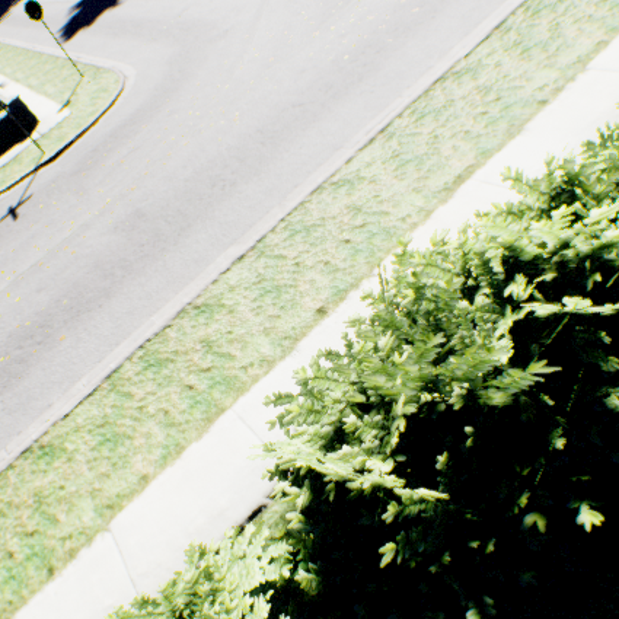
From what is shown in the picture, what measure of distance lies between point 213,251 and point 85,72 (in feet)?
44.2

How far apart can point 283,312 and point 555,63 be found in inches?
201

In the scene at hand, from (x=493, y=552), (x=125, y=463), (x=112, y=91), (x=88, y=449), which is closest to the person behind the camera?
(x=493, y=552)

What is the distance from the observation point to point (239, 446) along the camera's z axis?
4.69m

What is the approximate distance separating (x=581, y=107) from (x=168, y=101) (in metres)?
9.43

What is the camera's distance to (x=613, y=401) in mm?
3111

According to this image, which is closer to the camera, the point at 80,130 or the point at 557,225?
the point at 557,225

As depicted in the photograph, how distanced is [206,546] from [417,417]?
2.25 meters

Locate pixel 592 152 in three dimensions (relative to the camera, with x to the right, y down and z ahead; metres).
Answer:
(3.01, -1.65, 5.27)

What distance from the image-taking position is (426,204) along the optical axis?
5.96 m

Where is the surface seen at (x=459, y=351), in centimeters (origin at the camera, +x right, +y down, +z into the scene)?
(107, 32, 337)

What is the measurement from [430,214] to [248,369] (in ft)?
9.44

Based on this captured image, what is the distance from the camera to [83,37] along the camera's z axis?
20.9m

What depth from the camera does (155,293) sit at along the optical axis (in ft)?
23.4

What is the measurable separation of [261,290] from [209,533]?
303 cm

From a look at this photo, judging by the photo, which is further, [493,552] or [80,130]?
[80,130]

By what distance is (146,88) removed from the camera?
43.5 ft

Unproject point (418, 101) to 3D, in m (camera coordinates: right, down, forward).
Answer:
(1.65, -3.13, 7.50)

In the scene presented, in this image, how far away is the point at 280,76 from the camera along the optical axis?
10.3 meters

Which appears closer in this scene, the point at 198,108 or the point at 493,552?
the point at 493,552

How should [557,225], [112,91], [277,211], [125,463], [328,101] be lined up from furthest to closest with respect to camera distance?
1. [112,91]
2. [328,101]
3. [277,211]
4. [125,463]
5. [557,225]

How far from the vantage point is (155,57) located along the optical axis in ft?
48.3

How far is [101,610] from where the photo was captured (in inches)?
160
